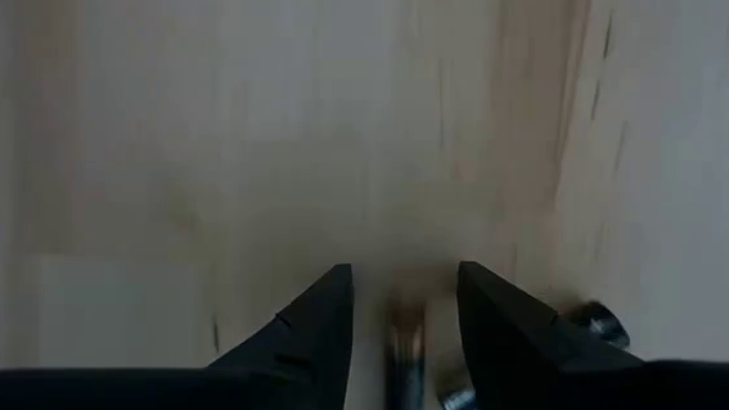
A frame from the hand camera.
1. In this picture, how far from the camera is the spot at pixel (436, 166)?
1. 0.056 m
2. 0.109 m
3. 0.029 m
2. 0.109 m
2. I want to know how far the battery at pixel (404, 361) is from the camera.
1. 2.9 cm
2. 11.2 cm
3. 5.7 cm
2. 11.2 cm
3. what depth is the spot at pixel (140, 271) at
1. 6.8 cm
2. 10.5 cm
2. 10.5 cm
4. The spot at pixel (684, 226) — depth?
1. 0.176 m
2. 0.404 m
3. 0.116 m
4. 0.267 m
3. 0.116 m
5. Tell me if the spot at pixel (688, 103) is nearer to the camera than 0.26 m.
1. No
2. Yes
2. Yes
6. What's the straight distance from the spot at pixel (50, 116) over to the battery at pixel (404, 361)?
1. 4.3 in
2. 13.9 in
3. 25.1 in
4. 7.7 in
1. 4.3 in
